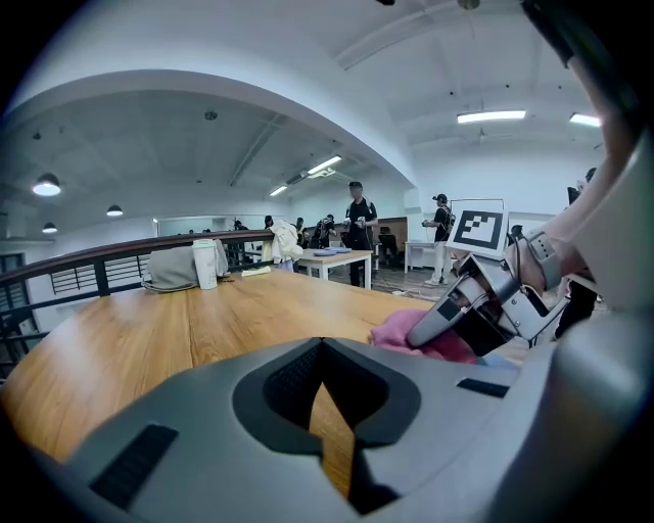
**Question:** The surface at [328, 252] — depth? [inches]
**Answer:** 61.1in

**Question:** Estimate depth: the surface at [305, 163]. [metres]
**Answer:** 4.469m

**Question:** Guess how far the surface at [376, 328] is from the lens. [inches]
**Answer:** 8.5in

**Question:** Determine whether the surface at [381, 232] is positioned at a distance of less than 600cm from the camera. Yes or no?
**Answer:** yes

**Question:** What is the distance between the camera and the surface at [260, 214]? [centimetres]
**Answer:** 575.4cm

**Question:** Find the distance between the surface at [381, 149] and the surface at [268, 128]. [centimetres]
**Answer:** 242.0cm

